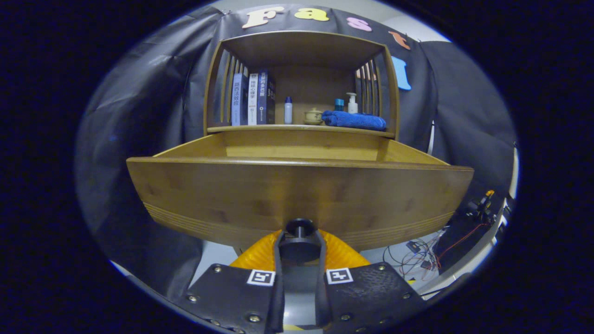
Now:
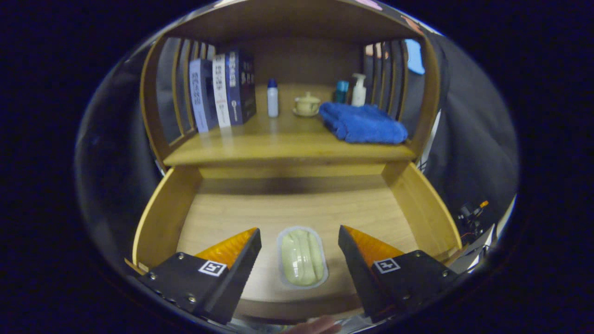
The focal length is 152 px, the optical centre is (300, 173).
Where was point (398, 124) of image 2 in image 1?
[379, 118]
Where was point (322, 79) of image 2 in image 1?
[325, 99]
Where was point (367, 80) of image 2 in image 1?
[358, 97]
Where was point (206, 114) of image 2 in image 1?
[240, 113]
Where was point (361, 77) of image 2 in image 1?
[353, 94]
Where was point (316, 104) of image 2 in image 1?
[319, 114]
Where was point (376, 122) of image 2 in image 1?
[362, 116]
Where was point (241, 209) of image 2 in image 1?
hidden
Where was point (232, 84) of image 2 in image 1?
[261, 95]
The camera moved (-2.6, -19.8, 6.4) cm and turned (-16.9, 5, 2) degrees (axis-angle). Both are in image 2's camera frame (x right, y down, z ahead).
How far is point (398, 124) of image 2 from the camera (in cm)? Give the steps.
In image 1: (379, 118)
Lens distortion: too large to triangulate
Depth ~ 29.1 cm
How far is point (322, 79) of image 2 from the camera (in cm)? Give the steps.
In image 1: (325, 99)
Lens distortion: too large to triangulate
Depth ~ 43.8 cm
